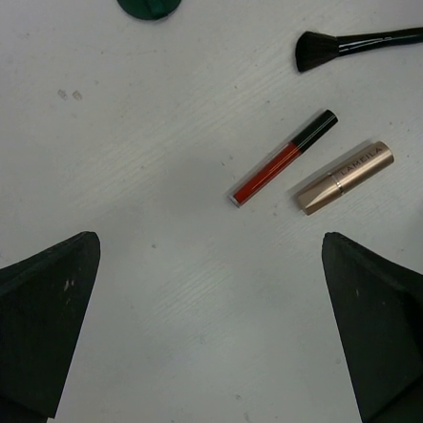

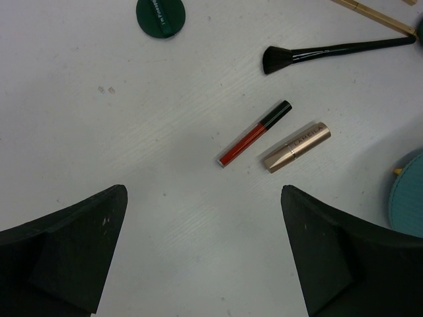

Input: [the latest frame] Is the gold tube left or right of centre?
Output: Right
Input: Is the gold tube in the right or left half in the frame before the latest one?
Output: Right
